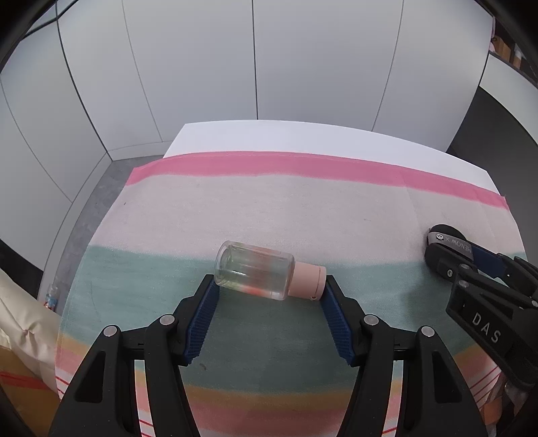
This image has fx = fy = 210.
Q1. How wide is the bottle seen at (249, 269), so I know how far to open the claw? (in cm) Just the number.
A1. 2.5

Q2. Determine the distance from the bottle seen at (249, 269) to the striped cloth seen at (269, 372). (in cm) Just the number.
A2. 6.6

